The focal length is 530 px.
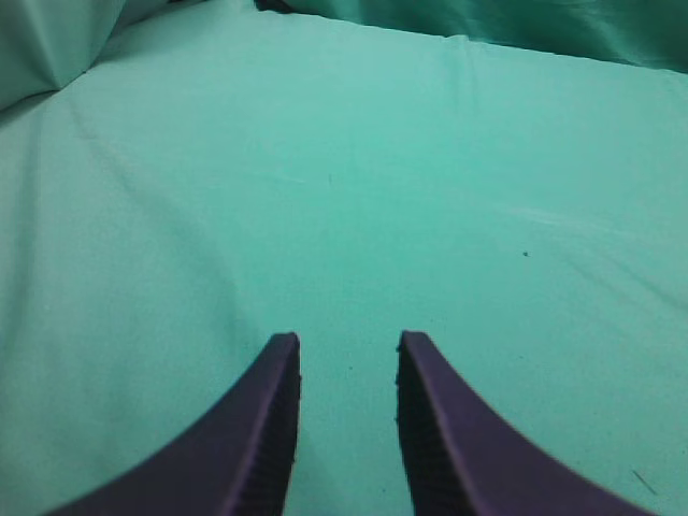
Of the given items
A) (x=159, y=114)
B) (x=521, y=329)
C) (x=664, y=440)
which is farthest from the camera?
(x=159, y=114)

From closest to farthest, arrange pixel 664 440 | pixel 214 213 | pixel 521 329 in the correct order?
pixel 664 440 < pixel 521 329 < pixel 214 213

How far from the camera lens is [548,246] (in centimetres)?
35.3

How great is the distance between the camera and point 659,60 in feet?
1.968

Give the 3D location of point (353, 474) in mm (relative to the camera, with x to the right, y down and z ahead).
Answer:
(4, 101, 229)

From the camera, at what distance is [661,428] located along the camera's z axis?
0.256 meters

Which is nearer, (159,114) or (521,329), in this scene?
(521,329)

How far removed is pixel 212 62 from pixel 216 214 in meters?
0.221

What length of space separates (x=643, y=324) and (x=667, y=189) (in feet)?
0.535

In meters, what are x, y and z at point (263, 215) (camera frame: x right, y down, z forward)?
(-0.054, -0.017, 0.356)

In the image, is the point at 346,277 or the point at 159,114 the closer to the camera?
the point at 346,277

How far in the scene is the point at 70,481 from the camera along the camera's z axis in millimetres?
220

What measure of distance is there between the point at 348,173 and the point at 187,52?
23.6 cm

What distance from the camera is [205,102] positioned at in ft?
1.499

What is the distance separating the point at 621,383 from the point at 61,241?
0.327 m

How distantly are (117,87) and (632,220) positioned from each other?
427mm

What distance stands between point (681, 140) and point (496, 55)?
20.1 centimetres

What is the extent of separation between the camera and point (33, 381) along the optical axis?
254 millimetres

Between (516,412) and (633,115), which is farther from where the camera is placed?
(633,115)

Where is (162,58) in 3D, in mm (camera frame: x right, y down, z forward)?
(-171, -172, 503)

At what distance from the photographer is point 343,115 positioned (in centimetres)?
46.0

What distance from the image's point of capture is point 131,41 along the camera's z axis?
51.6cm

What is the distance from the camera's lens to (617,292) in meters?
0.325
